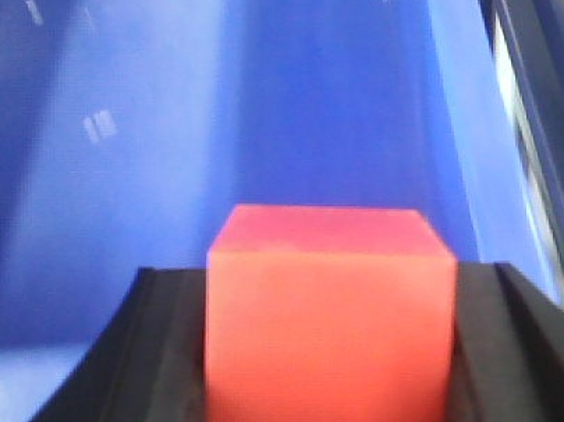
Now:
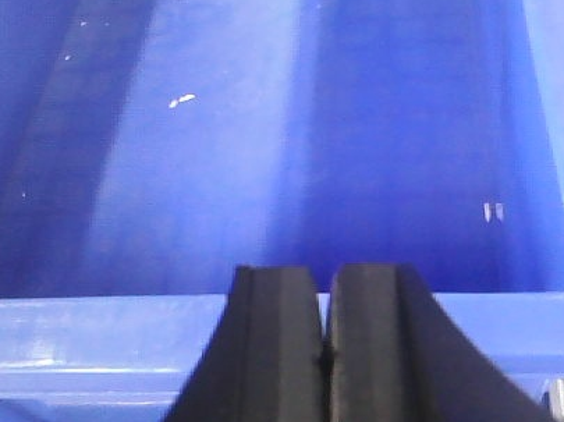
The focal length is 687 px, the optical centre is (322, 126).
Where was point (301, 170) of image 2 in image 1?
[224, 189]
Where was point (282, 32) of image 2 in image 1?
[202, 47]
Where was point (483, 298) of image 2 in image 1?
hidden
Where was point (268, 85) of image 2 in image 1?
[188, 102]
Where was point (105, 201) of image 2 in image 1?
[15, 231]
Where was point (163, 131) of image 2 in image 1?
[78, 154]
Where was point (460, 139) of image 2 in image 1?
[385, 150]
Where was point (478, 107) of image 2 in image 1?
[402, 117]
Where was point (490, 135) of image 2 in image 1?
[415, 145]
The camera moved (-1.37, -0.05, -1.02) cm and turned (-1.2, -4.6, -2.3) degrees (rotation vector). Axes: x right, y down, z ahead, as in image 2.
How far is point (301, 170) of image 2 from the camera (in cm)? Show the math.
In image 1: (224, 189)
Lens distortion: small
Without the rotation = (224, 189) rotated by (1.2, 4.6, 2.3) degrees = (278, 171)
Shift in x = 278 − 301 = -23 px
Pixels from centre = 278 − 322 = -44 px
Depth = (focal length × move right − pixels from centre × move ahead) / shift = (687 × (-1.37) − (-44) × (-1.02)) / (-23) = (-941.19 − 44.88) / (-23) = -986.07 / (-23) = 42.9 cm
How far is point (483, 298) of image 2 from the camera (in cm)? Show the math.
In image 1: hidden, so can't triangulate
Estimated depth ≈ 18.2 cm
